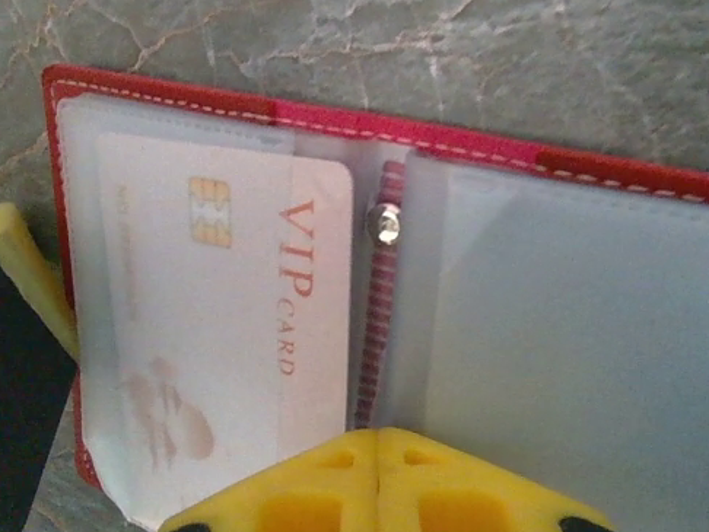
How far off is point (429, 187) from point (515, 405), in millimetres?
approx 35 mm
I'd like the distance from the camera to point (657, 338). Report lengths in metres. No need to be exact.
Approximately 0.07 m.
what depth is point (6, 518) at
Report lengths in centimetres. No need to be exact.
That's 11 cm.
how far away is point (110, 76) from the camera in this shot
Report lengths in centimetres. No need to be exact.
I'd estimate 11 cm.
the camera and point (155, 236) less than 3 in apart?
no
